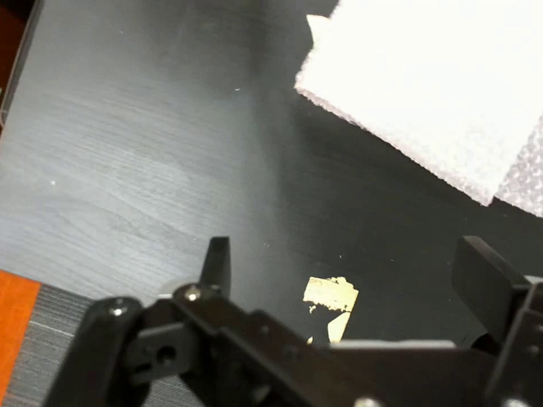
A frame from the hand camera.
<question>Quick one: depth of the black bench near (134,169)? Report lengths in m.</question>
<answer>The black bench near (134,169) has a depth from the camera of 0.389 metres.</answer>
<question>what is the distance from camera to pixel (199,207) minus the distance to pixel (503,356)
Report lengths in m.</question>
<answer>Pixel (199,207) sits deeper in the scene than pixel (503,356), by 0.312 metres.</answer>
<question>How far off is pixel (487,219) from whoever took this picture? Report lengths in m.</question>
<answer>The camera sees pixel (487,219) at a depth of 0.410 metres.</answer>
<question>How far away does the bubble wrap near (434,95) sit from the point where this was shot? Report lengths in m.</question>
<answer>The camera depth at the bubble wrap near (434,95) is 0.394 metres.</answer>
